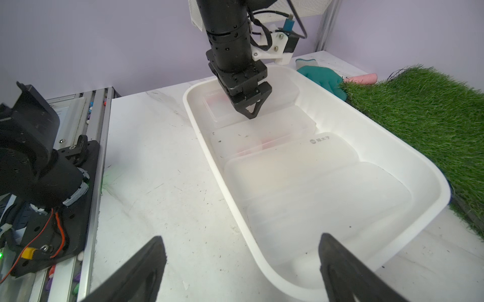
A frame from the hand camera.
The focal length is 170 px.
depth of the white storage box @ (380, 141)
[inches]
9.9 inches
Would you say the white storage box is left or right of the gripper?
right
